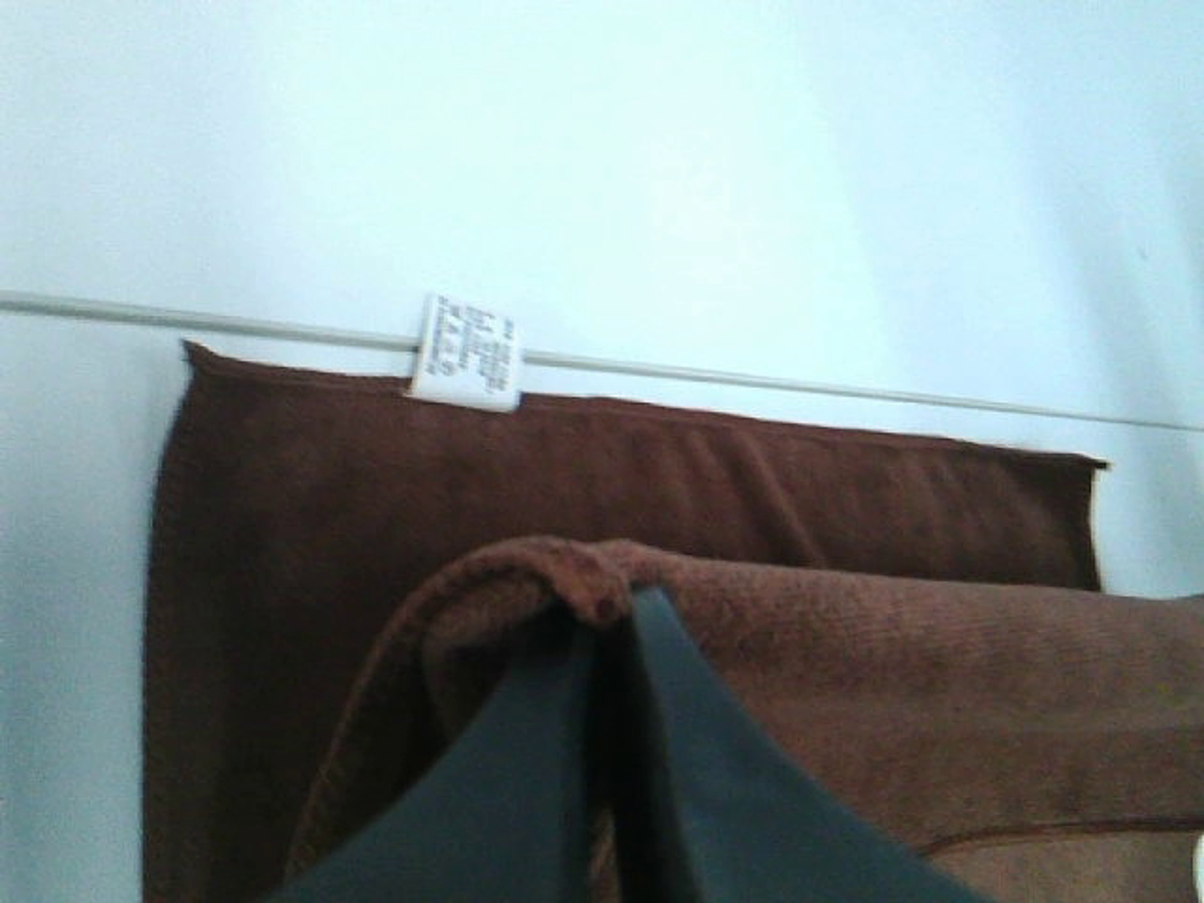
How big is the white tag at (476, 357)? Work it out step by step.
True size ~ 2.6 cm
Opposite edges: (422, 345), (517, 366)
Size in the image = sqrt((517 - 422)**2 + (366 - 345)**2) = 97 px
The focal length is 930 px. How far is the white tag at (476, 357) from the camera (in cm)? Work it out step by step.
Depth = focal length * true size / size in the image = 930 * 2.6 / 97 = 24.9 cm
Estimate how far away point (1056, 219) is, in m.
0.439
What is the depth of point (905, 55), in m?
0.409
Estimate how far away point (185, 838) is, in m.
0.174
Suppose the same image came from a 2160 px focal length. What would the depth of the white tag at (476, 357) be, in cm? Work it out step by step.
Depth = focal length * true size / size in the image = 2160 * 2.6 / 97 = 57.9 cm
